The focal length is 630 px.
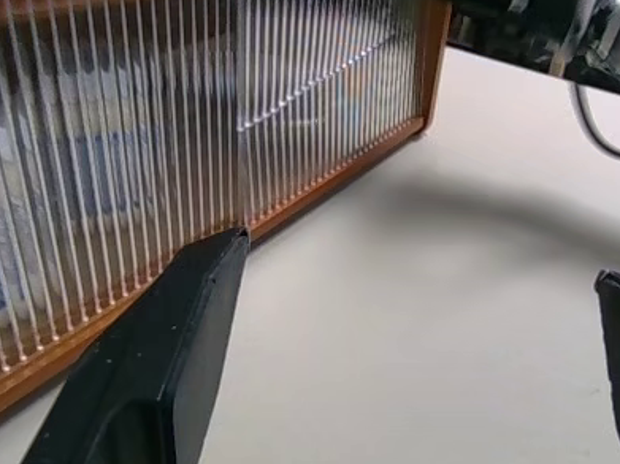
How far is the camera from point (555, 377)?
30.1cm

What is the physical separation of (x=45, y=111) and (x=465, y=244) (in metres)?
0.260

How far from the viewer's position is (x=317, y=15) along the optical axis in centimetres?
34.1

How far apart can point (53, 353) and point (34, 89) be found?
11.7cm

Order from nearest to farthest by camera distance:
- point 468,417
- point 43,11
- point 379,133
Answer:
point 43,11, point 468,417, point 379,133

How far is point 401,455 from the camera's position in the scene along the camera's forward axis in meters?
0.262

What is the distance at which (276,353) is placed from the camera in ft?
1.030

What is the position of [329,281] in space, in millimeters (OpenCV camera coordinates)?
(12, 29, 366)

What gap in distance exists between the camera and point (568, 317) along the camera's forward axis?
341mm

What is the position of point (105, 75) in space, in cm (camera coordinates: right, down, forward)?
(-7.7, -6.0, 24.8)

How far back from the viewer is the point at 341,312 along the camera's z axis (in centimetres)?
34.2

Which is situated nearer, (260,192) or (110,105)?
(110,105)

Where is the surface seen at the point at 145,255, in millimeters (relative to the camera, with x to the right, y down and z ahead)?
(-77, 11, 307)

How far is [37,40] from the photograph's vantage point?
0.221 meters

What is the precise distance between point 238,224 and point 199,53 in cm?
10.8

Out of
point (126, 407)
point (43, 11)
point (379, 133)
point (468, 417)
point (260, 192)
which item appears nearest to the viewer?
point (126, 407)

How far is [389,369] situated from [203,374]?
232mm

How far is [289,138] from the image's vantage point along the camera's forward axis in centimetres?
36.8

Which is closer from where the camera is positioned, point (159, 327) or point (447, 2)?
point (159, 327)

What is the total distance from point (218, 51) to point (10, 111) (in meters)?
0.100

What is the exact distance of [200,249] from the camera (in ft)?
0.322

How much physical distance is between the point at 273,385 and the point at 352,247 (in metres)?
0.125

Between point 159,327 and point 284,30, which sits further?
point 284,30
